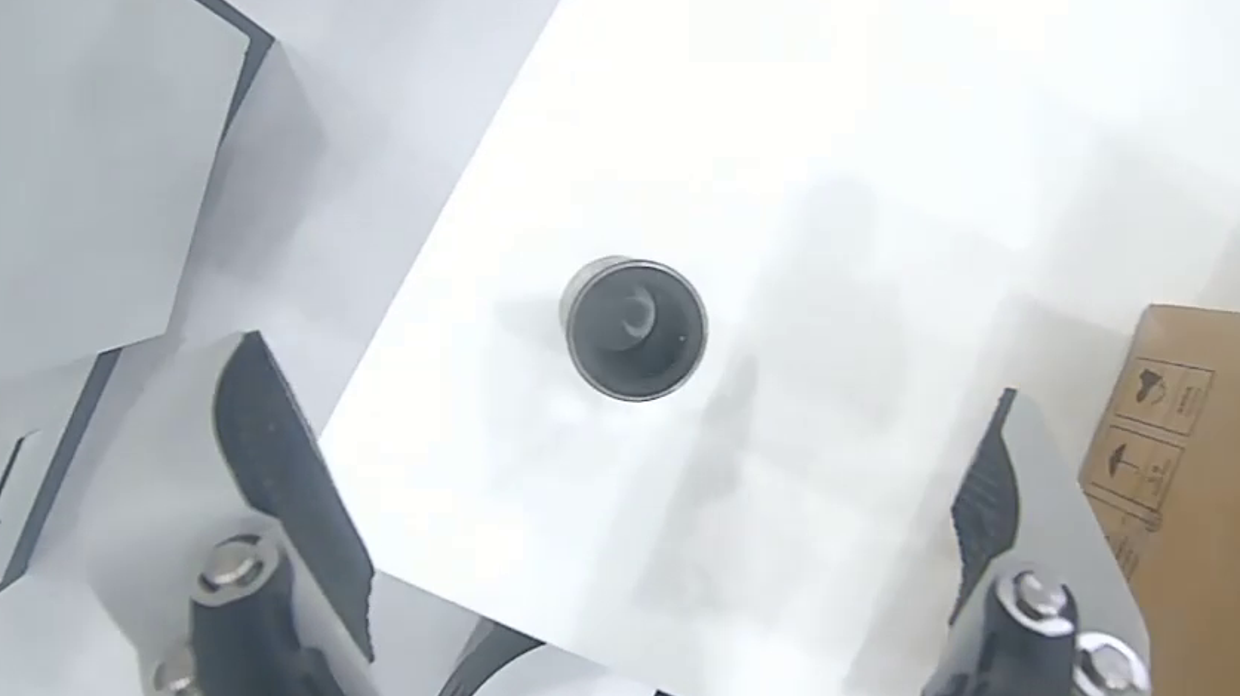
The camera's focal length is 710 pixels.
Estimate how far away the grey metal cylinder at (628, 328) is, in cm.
25.6
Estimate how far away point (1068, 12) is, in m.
0.339
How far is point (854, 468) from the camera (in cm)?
35.7
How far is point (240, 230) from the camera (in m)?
0.842
